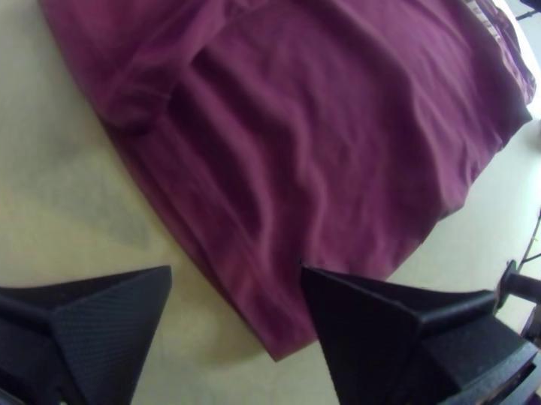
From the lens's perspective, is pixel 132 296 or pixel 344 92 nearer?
pixel 132 296

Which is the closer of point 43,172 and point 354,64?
point 43,172

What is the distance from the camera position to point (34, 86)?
3.74 inches

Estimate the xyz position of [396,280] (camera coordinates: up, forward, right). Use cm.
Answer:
(-5.2, 15.8, 8.8)

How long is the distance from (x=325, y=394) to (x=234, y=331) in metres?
0.097

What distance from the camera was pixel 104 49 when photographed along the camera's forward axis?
0.334 ft

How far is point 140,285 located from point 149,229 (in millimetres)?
50

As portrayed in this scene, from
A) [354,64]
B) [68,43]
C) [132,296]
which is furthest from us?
[354,64]

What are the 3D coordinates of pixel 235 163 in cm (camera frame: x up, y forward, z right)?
(2.0, 12.8, -1.7)

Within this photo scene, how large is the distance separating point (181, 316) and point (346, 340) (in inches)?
3.58

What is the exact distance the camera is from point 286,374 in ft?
0.467

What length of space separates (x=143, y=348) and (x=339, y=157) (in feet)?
0.440

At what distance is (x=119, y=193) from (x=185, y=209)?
0.036 m

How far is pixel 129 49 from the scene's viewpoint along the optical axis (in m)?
0.105

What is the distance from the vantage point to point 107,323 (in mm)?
54

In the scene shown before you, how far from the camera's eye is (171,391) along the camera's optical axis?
125 mm

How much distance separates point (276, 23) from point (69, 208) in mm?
159

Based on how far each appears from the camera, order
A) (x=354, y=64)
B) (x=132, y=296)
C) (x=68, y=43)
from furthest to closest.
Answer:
(x=354, y=64), (x=68, y=43), (x=132, y=296)

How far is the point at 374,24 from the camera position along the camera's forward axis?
148 millimetres

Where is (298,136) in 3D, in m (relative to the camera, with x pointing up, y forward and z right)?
(0.035, 0.135, 0.016)

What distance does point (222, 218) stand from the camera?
0.128 m

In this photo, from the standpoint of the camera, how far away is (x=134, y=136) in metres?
0.115

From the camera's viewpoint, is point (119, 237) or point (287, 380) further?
point (287, 380)
